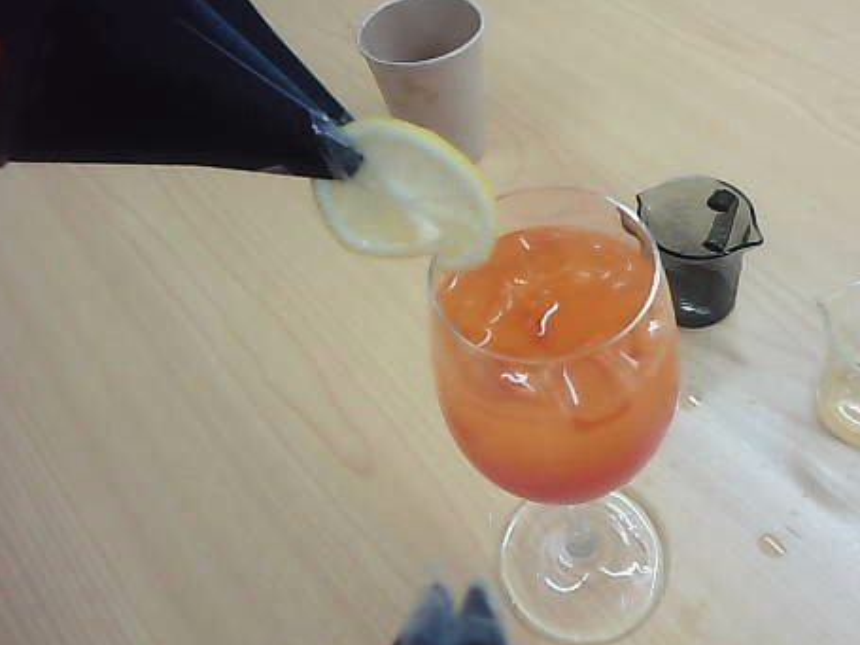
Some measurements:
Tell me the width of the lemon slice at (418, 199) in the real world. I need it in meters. 0.042 m
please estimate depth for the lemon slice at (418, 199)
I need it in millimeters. 233 mm
